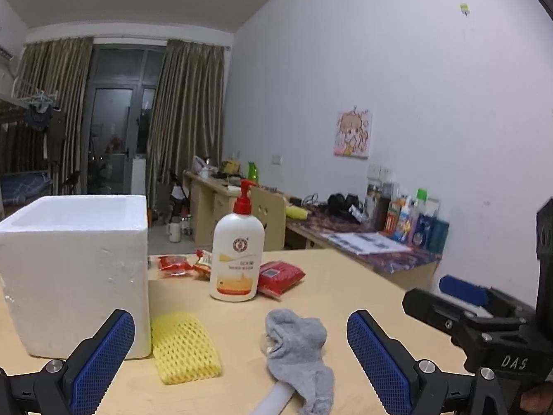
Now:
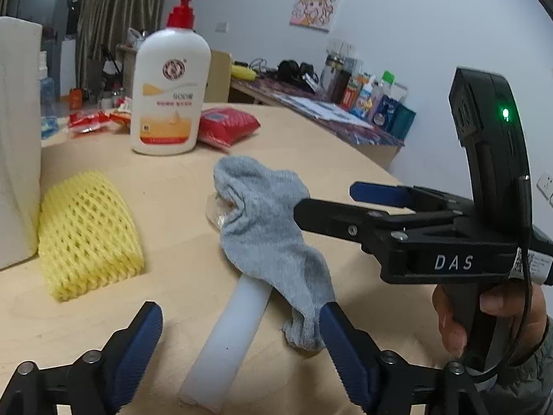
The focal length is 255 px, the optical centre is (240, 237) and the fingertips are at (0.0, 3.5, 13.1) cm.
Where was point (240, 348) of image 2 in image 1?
out of view
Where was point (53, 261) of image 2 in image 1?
[166, 362]
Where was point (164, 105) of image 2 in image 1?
[233, 268]
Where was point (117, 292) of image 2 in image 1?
[202, 384]
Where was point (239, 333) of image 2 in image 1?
[271, 410]
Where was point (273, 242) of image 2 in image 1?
[300, 363]
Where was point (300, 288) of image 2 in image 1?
[309, 387]
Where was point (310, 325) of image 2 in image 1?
[312, 405]
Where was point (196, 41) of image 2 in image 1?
[254, 224]
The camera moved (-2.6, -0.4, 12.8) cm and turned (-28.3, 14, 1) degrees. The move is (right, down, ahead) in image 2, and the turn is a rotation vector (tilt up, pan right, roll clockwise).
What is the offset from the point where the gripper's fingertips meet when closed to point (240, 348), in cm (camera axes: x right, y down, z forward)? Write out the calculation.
Match in image 1: out of view, so can't triangulate
Depth by eye ≈ 13.2 cm
Right of the camera ≈ 0.0 cm
Down from the camera ≈ 6.2 cm
From the fingertips = (right, down, depth) - fingertips = (0.0, 6.2, 13.2) - (0.0, 3.5, 13.1) = (0.0, 2.7, 0.1) cm
Would the fingertips close on that exact spot? no
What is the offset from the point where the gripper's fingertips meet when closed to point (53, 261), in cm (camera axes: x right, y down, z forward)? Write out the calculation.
Match in image 1: (166, 362)
Lens distortion: too large to triangulate
Depth by eye ≈ 12.6 cm
Right of the camera ≈ -11.5 cm
Down from the camera ≈ 1.5 cm
From the fingertips = (right, down, depth) - fingertips = (-11.5, 1.5, 12.6) - (0.0, 3.5, 13.1) = (-11.5, -2.0, -0.5) cm
Would the fingertips close on that exact spot? no
